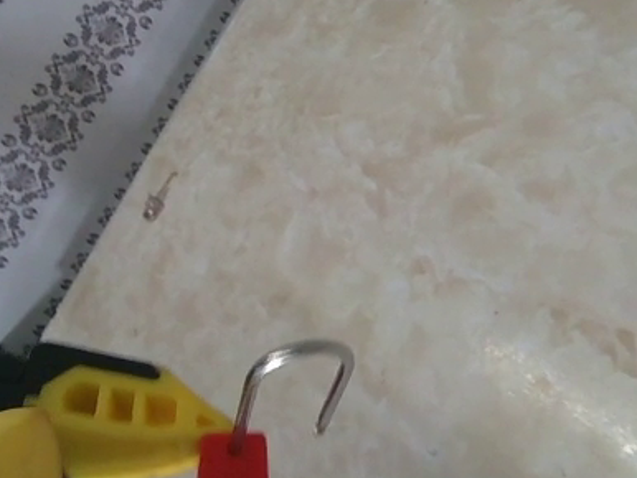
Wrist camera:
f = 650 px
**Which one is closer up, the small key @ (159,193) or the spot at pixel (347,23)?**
spot at pixel (347,23)

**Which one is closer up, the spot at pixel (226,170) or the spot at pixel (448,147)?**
spot at pixel (448,147)

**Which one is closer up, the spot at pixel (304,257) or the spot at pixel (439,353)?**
spot at pixel (439,353)

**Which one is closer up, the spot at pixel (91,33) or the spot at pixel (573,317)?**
spot at pixel (573,317)

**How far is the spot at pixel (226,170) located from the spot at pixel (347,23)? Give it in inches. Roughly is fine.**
7

